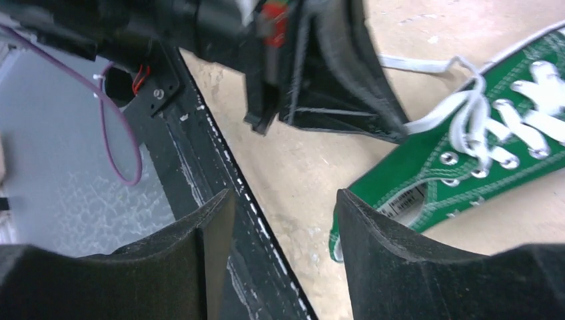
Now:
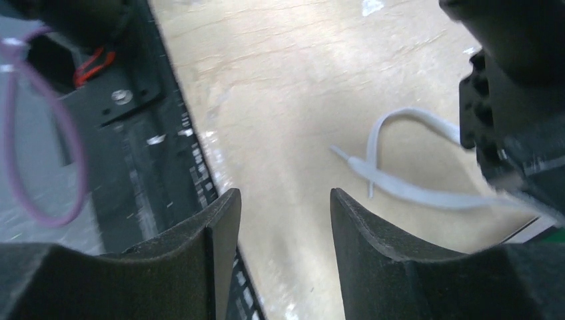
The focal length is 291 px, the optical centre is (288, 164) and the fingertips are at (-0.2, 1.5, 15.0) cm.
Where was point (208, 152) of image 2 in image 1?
[216, 117]
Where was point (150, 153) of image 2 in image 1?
[182, 126]
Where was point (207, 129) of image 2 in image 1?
[213, 101]
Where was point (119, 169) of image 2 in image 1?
[166, 141]
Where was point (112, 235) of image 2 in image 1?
[169, 185]
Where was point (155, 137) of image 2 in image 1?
[183, 115]
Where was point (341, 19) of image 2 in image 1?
out of view
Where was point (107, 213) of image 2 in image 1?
[165, 171]
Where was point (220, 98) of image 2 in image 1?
[218, 78]
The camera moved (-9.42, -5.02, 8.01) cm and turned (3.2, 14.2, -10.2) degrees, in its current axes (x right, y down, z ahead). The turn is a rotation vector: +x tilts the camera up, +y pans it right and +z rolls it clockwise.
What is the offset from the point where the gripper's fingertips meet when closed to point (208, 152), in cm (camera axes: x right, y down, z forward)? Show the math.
Match in image 1: (216, 117)
Lens distortion: small
Without the rotation = (216, 117) rotated by (-3.2, -14.2, 10.2) degrees = (143, 110)
Disparity in x = 143 - 208 = -65 px
Pixels from centre = 143 - 288 = -145 px
Depth = (focal length * move right - pixels from centre * move ahead) / disparity = (291 * (-9.42) - (-145) * 8.01) / (-65) = (-2741.22 - (-1161.45)) / (-65) = -1579.77 / (-65) = 24.3 cm
Right of the camera = (x - centre x) * depth / focal length = (208 - 288) * 24.3 / 291 = -6.7 cm
Down from the camera = (y - centre y) * depth / focal length = (152 - 164) * 24.3 / 291 = -1.0 cm
From the fingertips = (right, down, depth) - fingertips = (-6.7, -1.0, 24.3) - (-0.2, 1.5, 15.0) = (-6.5, -2.5, 9.3) cm
Would closing now pinch that exact spot? no
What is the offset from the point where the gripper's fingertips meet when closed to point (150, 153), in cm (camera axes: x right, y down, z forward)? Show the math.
Match in image 1: (182, 126)
Lens distortion: small
Without the rotation = (182, 126) rotated by (-3.2, -14.2, 10.2) degrees = (100, 111)
Disparity in x = 100 - 150 = -50 px
Pixels from centre = 100 - 288 = -188 px
Depth = (focal length * move right - pixels from centre * move ahead) / disparity = (291 * (-9.42) - (-188) * 8.01) / (-50) = (-2741.22 - (-1505.88)) / (-50) = -1235.34 / (-50) = 24.7 cm
Right of the camera: about -11.8 cm
Down from the camera: about -1.0 cm
From the fingertips = (right, down, depth) - fingertips = (-11.8, -1.0, 24.7) - (-0.2, 1.5, 15.0) = (-11.6, -2.5, 9.7) cm
Would closing now pinch that exact spot? no
